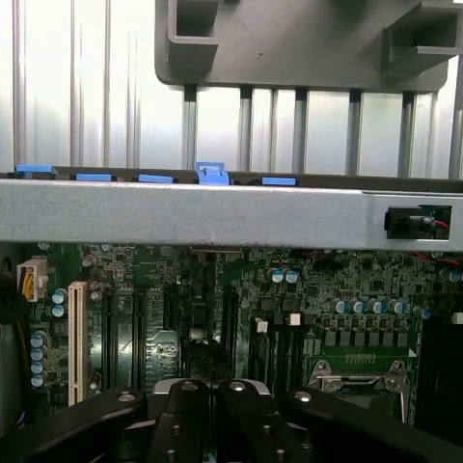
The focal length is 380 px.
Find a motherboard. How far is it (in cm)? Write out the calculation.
Location: (326, 320)
Opposite edges: (31, 323), (420, 337)
Size in the image = √((420 - 31)² + (337 - 323)²) = 389 px
Physical size ≈ 27.2 cm
Depth = focal length × physical size / size in the image = 380 × 27.2 / 389 = 26.6 cm
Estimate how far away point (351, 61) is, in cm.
26.4
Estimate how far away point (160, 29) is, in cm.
25.6
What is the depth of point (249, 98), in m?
0.27
